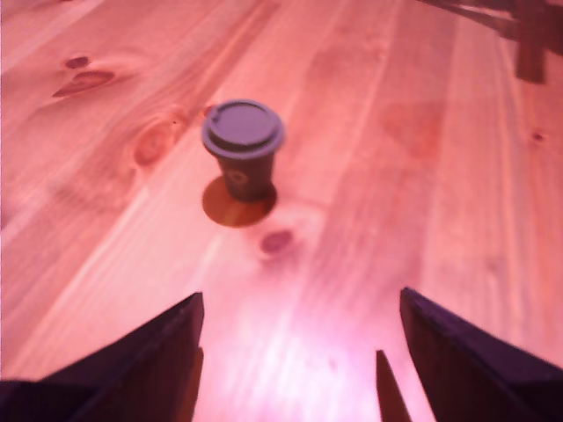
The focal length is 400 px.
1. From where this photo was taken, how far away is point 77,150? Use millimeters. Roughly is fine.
Approximately 217 mm.
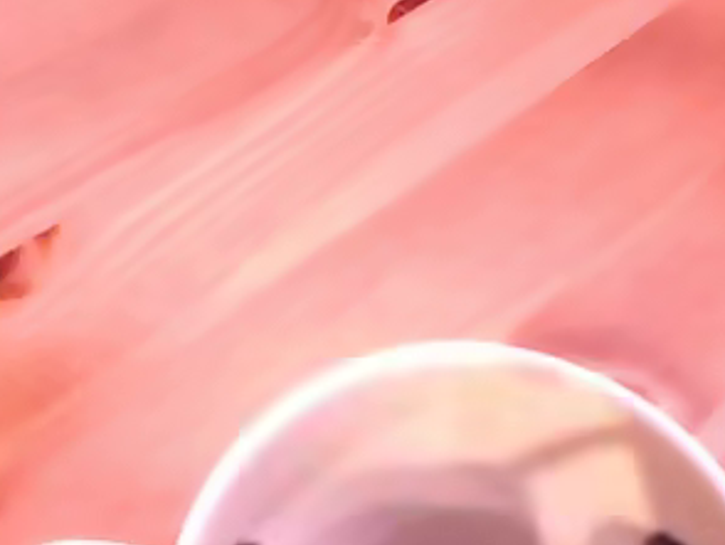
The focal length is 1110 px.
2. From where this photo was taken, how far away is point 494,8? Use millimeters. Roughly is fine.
Approximately 324 mm.
